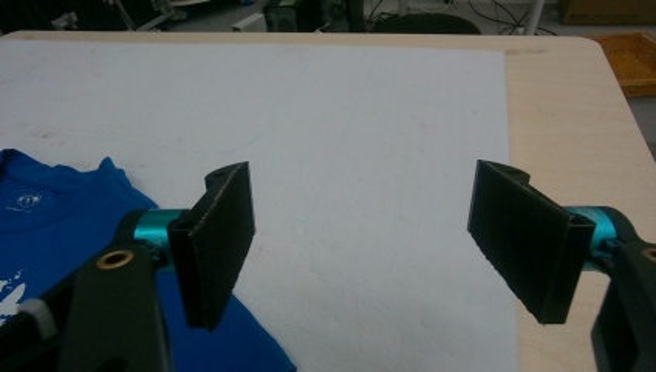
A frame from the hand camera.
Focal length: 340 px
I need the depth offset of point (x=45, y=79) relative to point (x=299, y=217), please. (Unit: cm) 21.2 centimeters
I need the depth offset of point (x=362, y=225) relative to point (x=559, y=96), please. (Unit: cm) -7.5 centimeters
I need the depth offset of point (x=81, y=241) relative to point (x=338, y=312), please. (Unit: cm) 4.6 centimeters
